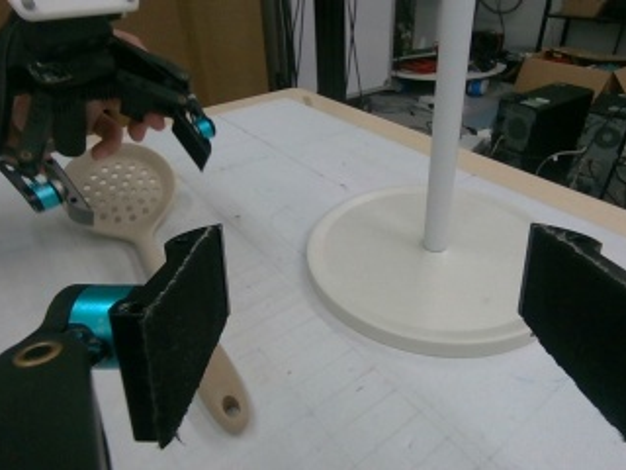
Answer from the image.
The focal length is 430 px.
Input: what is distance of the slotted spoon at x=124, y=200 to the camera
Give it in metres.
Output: 0.417 metres.
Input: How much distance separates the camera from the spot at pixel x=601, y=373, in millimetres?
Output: The depth is 73 millimetres.
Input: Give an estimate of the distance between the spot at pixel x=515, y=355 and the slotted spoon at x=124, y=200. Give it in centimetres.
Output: 36.3 centimetres
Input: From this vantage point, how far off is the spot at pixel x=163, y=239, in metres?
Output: That's 0.392 metres.
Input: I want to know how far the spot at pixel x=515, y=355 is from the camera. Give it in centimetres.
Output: Somewhere near 26.0 centimetres.
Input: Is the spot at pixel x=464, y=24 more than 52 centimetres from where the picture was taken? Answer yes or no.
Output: no
